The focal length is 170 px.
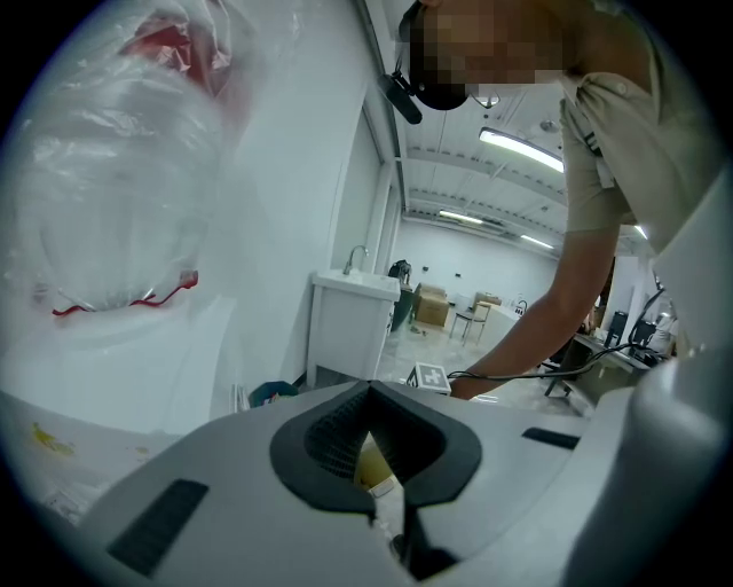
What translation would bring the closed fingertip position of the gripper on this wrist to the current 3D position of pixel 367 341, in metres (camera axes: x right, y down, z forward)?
(-0.008, 0.240, 0.971)

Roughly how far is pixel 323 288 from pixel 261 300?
42.4 centimetres

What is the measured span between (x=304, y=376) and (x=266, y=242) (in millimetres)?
989

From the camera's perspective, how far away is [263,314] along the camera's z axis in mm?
673

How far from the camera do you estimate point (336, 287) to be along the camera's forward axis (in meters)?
1.008

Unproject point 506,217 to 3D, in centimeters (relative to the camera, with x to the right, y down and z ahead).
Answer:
(324.1, -181.3, 316.7)

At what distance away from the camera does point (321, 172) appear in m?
0.799

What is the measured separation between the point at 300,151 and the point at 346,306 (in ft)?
2.761

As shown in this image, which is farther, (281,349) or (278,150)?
(281,349)

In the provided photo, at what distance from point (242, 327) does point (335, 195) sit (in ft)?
3.054

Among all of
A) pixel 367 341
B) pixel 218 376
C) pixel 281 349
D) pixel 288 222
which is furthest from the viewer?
pixel 367 341

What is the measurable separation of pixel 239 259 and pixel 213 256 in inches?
3.95

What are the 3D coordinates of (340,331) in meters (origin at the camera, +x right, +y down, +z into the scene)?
(-0.170, 0.236, 1.087)

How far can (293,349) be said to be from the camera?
97.3 cm

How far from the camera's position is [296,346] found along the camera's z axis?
3.252 ft

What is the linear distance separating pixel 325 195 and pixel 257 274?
0.623 meters

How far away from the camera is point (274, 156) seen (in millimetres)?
485

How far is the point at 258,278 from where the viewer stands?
59.9cm

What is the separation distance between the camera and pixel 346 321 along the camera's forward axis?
1.064 meters

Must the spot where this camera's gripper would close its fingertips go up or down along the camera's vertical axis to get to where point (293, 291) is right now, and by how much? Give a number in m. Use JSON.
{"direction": "up", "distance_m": 0.071}

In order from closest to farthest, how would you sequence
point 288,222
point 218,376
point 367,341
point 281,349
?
point 218,376, point 288,222, point 281,349, point 367,341

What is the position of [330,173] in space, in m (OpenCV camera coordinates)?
(-0.216, -0.718, 0.885)

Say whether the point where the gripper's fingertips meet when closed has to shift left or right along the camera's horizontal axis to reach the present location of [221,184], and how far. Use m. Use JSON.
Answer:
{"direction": "left", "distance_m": 0.416}

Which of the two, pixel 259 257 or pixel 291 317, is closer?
pixel 259 257

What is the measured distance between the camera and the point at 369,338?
3.528 feet

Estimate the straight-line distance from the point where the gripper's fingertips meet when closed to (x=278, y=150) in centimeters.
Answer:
78.4

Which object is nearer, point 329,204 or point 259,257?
point 259,257
